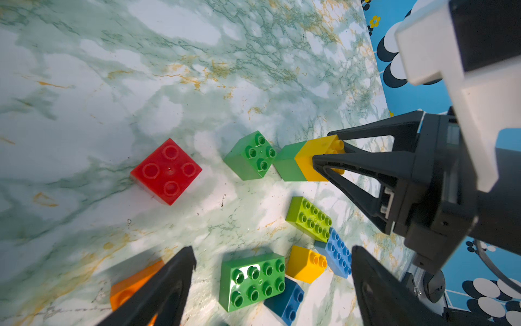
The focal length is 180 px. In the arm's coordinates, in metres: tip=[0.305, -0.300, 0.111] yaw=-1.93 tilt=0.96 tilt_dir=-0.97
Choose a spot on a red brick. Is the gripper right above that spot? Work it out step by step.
Red brick: pixel (167, 171)
Spot straight below the gripper: (202, 235)
Error right in the picture ≈ -0.043 m
Error up in the picture ≈ 0.046 m
Picture right, in the arm's axes = (cos(yaw), sin(yaw)) = (cos(-1.93), sin(-1.93)) = (-0.352, -0.936)
Picture up, in the arm's axes = (-sin(yaw), cos(yaw)) = (0.936, -0.352)
Move = error right × picture right + error up × picture up = -0.043 × (-0.352, -0.936) + 0.046 × (0.936, -0.352) = (0.058, 0.024) m
Target = tip + move = (0.305, -0.300) + (0.058, 0.024) = (0.363, -0.276) m
Distance to move = √(0.058² + 0.024²) = 0.063 m
Lined up (within 0.02 m)? 0.063 ≥ 0.02, so no
